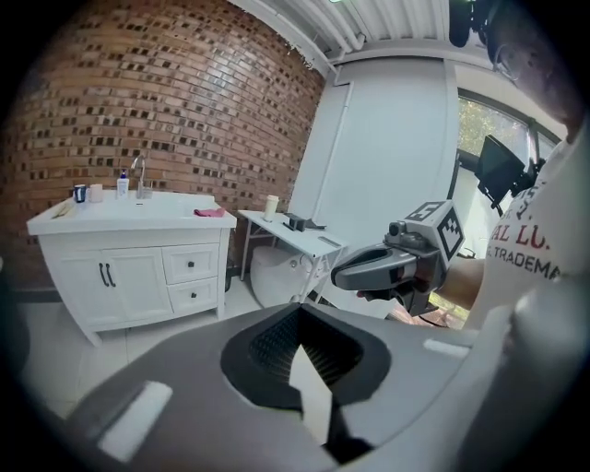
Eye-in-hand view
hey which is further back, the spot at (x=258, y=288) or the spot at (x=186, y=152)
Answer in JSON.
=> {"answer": "spot at (x=258, y=288)"}
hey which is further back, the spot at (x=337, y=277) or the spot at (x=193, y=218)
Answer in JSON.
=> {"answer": "spot at (x=193, y=218)"}
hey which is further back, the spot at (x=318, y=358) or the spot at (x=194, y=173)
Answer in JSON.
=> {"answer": "spot at (x=194, y=173)"}
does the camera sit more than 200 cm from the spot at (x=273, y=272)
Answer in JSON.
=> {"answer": false}
